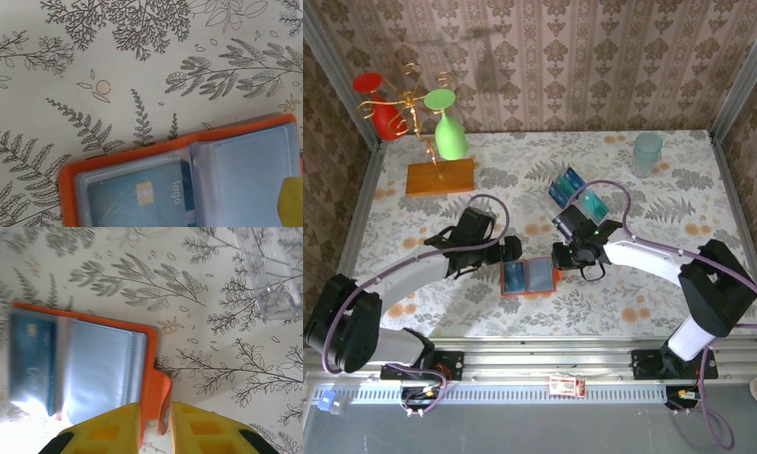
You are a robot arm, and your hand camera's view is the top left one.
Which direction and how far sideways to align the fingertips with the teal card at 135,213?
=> 0.6 cm right
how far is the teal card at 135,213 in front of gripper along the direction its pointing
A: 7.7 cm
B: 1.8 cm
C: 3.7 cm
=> C: 3.7 cm
